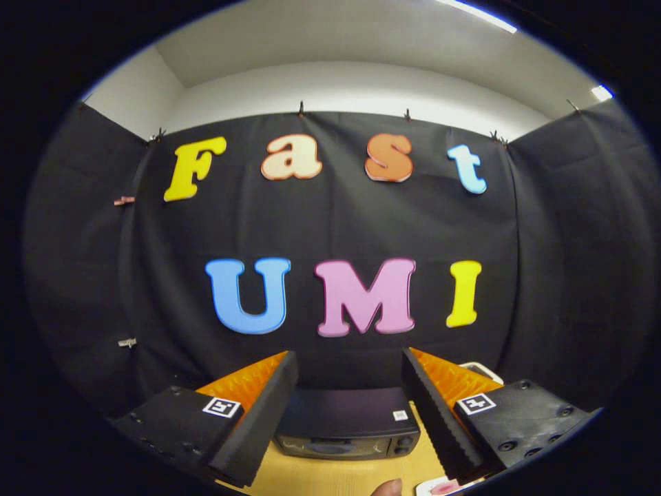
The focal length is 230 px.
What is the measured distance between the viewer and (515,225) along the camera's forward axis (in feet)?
2.595

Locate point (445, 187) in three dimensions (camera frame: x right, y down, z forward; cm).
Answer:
(44.7, -28.3, 77.7)

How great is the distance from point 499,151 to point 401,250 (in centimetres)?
84.7

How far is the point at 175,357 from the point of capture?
711mm

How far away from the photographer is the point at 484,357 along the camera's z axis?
0.752 meters

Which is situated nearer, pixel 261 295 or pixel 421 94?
pixel 261 295

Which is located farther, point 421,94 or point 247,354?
point 421,94

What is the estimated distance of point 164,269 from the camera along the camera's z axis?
73.2cm

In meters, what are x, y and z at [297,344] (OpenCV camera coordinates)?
(-0.125, 0.394, 0.742)

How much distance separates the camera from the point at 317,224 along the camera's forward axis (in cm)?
76.5

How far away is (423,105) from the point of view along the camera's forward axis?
2.813 ft

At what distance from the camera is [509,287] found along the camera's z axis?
77.5 cm

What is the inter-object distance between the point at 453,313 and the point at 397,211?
0.512m

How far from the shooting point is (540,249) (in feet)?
2.215

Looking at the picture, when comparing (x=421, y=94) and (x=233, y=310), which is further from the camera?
(x=421, y=94)

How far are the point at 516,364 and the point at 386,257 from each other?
95.5 centimetres

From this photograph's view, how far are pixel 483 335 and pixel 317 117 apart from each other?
1299 millimetres

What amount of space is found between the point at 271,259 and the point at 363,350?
1.654 feet

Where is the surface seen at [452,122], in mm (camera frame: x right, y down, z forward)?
(587, -742, 843)

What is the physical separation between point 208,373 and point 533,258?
1547 millimetres

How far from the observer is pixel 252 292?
74.8 centimetres
